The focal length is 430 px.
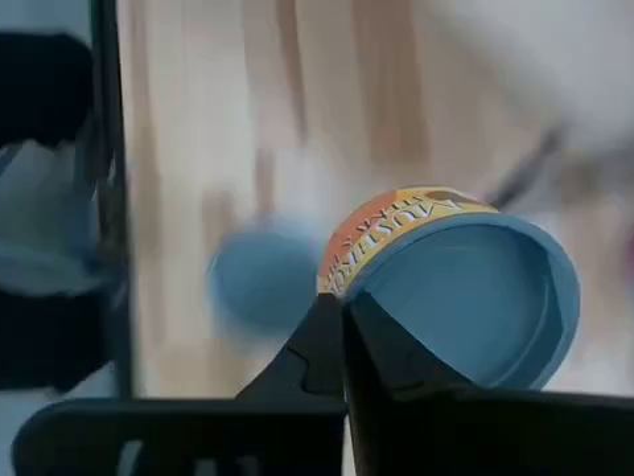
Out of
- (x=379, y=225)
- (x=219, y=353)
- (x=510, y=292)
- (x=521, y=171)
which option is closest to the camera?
(x=379, y=225)

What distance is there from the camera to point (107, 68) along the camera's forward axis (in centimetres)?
33.6

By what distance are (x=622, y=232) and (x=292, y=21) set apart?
0.30 m

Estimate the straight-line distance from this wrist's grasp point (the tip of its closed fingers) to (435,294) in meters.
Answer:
0.04

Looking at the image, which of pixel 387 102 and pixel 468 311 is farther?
pixel 387 102

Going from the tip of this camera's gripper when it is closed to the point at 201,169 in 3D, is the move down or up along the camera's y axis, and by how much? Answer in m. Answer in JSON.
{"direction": "up", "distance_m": 0.071}

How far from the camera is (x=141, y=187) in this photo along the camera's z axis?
32.2 cm

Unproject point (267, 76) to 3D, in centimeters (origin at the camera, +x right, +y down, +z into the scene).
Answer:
(-4.0, -12.9, 33.9)

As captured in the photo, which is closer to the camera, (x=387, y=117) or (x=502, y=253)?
(x=502, y=253)

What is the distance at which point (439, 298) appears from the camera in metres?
0.13

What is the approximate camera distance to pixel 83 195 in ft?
0.90

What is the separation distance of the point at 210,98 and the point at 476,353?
0.28m

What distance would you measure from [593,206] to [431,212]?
0.29m

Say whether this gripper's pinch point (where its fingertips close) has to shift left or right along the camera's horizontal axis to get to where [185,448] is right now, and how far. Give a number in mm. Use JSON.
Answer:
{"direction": "left", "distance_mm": 16}

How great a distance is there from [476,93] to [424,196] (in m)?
0.27

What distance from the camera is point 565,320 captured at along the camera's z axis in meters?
0.12

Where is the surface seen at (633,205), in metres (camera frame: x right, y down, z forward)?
(0.239, -0.024, 0.331)

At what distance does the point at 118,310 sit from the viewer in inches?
12.05

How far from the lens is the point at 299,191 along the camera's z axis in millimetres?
326

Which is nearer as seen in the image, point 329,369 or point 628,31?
point 329,369

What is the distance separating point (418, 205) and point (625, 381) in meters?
0.30

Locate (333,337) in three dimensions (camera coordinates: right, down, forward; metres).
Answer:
(0.003, 0.018, 0.078)

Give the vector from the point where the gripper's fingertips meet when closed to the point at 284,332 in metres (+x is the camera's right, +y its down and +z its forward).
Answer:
(-0.022, 0.029, 0.106)

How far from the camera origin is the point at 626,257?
325 millimetres

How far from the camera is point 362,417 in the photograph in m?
0.08

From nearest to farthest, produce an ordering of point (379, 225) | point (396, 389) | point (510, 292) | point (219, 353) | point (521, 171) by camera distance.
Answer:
1. point (396, 389)
2. point (379, 225)
3. point (510, 292)
4. point (219, 353)
5. point (521, 171)

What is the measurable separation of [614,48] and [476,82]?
0.379 ft
